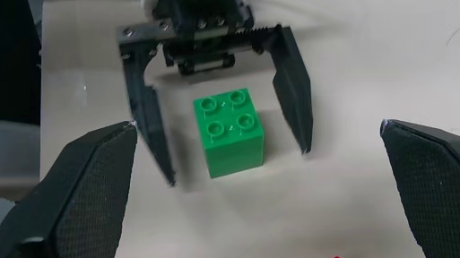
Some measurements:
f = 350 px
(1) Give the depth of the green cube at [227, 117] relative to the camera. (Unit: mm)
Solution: 182 mm.
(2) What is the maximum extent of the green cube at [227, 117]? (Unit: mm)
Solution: 46 mm.
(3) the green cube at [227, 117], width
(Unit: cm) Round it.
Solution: 3 cm.
